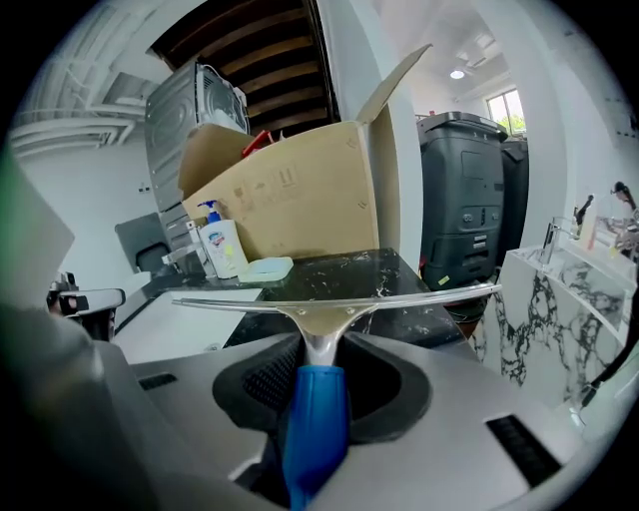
farther of the point at <268, 193> and the point at <388, 131> = the point at <388, 131>
camera proximity the point at <229, 249> vs the point at <247, 255> = the point at <229, 249>
the point at <390, 327> z-depth = 17cm
depth to the point at <278, 195> = 31cm
